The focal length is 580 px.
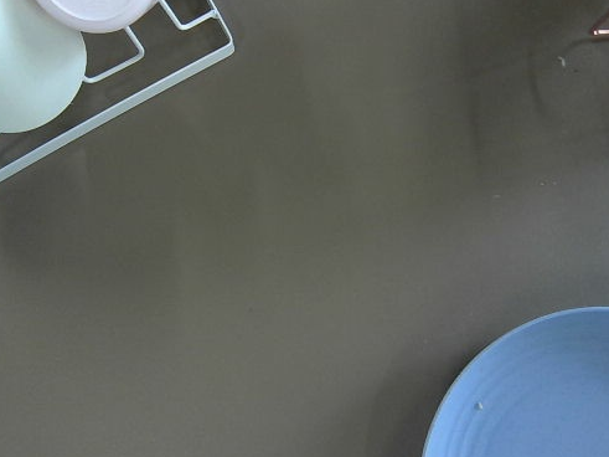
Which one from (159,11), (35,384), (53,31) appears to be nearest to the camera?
(53,31)

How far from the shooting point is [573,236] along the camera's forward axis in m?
0.40

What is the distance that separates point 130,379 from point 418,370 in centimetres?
19.1

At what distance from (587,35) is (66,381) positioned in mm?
432

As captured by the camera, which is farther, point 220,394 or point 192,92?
point 192,92

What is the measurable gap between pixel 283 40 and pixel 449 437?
289 millimetres

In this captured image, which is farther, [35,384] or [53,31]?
[35,384]

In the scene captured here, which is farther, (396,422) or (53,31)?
(396,422)

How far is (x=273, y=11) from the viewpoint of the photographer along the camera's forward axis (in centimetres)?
41.3

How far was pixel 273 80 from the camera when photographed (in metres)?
0.41

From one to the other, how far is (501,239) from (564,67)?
0.13m

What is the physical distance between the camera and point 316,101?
1.330 feet

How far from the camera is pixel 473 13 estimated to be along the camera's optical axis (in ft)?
1.36

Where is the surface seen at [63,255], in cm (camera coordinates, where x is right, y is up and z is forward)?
(-16.5, -1.8, 39.0)

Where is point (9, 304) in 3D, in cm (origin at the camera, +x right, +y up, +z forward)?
(-20.0, -5.2, 38.5)

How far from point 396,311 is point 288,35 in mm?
207

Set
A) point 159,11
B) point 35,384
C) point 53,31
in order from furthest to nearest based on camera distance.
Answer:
point 159,11
point 35,384
point 53,31

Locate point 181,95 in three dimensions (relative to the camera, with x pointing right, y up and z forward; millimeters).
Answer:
(-87, 94, 405)

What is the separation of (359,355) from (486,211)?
0.13 m

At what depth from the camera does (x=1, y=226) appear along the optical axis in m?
0.39

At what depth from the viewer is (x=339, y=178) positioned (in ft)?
1.31

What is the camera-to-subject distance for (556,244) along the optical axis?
15.60 inches

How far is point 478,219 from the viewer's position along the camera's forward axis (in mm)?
397
